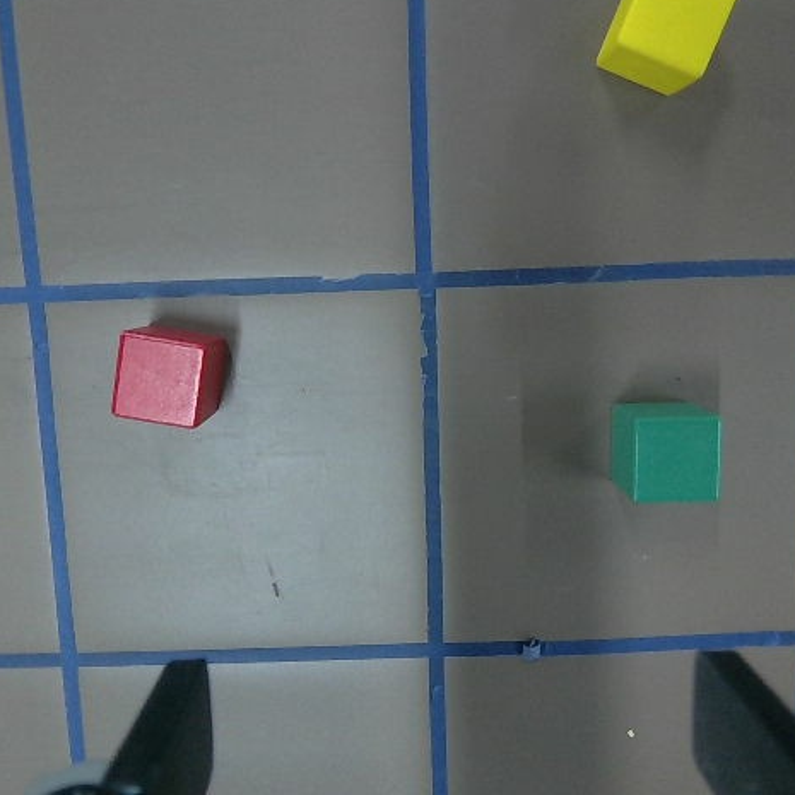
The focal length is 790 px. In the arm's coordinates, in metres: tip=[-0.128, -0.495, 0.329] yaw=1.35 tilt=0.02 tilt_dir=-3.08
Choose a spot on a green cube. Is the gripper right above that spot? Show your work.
Green cube: pixel (665, 443)
Where the gripper would land: (411, 430)
Gap right in the image ~ 0.141 m
Gap up in the image ~ -0.002 m
Image right, in the arm's axes = (cos(yaw), sin(yaw)) = (cos(1.35), sin(1.35)) = (0.219, 0.976)
Image up, in the arm's axes = (-sin(yaw), cos(yaw)) = (-0.976, 0.219)
Move = gap right * image right + gap up * image up = 0.141 * (0.219, 0.976) + (-0.002) * (-0.976, 0.219) = (0.033, 0.137) m
Target = tip + move = (-0.128, -0.495) + (0.033, 0.137) = (-0.095, -0.358) m
Distance to move = sqrt(0.033**2 + 0.137**2) = 0.141 m
Lined up (within 0.02 m)? 0.141 >= 0.02, so no
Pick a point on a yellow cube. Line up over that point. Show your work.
Yellow cube: pixel (671, 21)
Where the gripper would land: (411, 430)
Gap right in the image ~ 0.137 m
Gap up in the image ~ 0.220 m
Image right, in the arm's axes = (cos(yaw), sin(yaw)) = (cos(1.35), sin(1.35)) = (0.219, 0.976)
Image up, in the arm's axes = (-sin(yaw), cos(yaw)) = (-0.976, 0.219)
Move = gap right * image right + gap up * image up = 0.137 * (0.219, 0.976) + 0.220 * (-0.976, 0.219) = (-0.185, 0.182) m
Target = tip + move = (-0.128, -0.495) + (-0.185, 0.182) = (-0.313, -0.313) m
Distance to move = sqrt((-0.185)**2 + 0.182**2) = 0.260 m
Lined up already (within 0.02 m)? 0.260 >= 0.02, so no
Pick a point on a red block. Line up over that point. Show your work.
Red block: pixel (171, 371)
Where the gripper would land: (411, 430)
Gap right in the image ~ -0.133 m
Gap up in the image ~ 0.044 m
Image right, in the arm's axes = (cos(yaw), sin(yaw)) = (cos(1.35), sin(1.35)) = (0.219, 0.976)
Image up, in the arm's axes = (-sin(yaw), cos(yaw)) = (-0.976, 0.219)
Move = gap right * image right + gap up * image up = -0.133 * (0.219, 0.976) + 0.044 * (-0.976, 0.219) = (-0.072, -0.120) m
Target = tip + move = (-0.128, -0.495) + (-0.072, -0.120) = (-0.200, -0.615) m
Distance to move = sqrt((-0.072)**2 + (-0.120)**2) = 0.140 m
Lined up already (within 0.02 m)? 0.140 >= 0.02, so no
